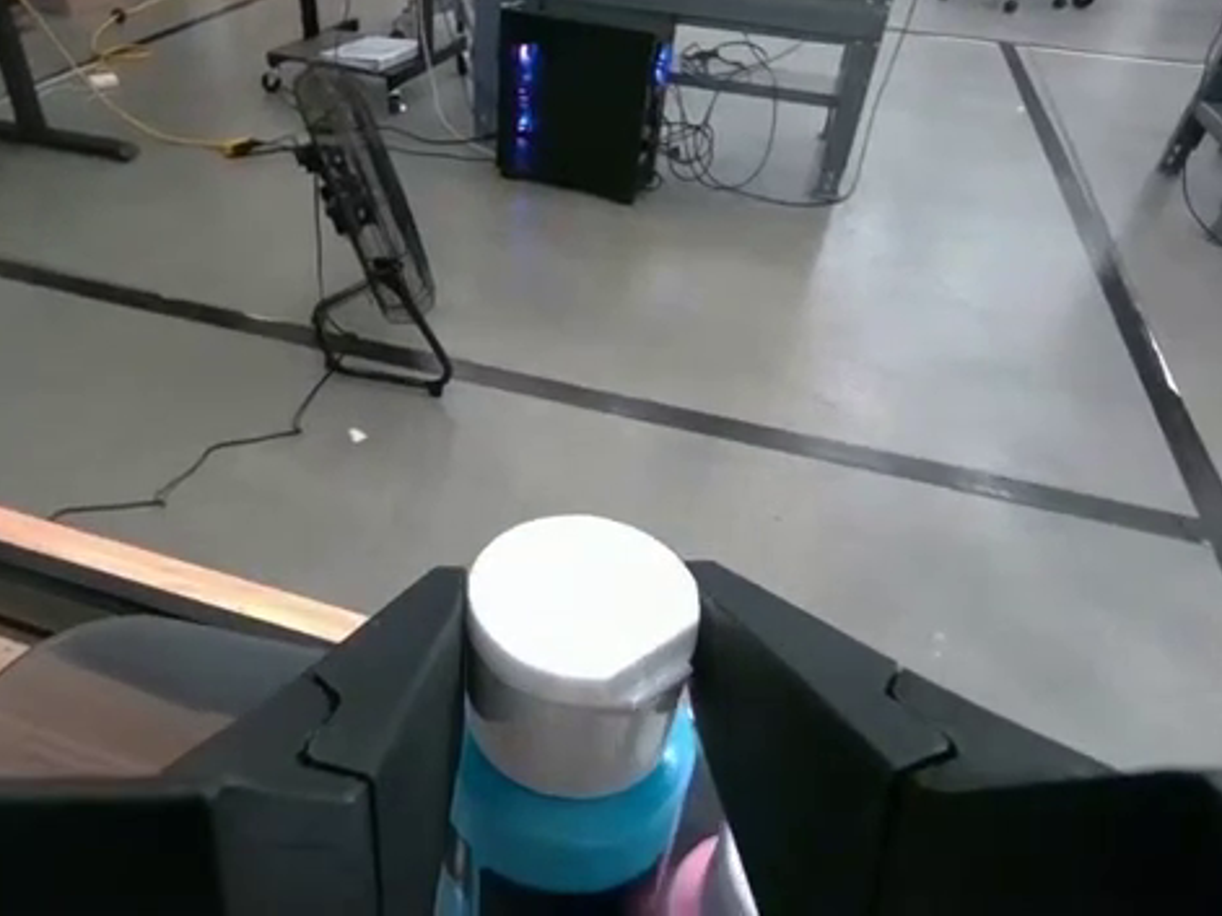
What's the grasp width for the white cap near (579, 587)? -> I'd put it at 26 mm.
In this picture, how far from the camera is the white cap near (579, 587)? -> It's 98 mm away.
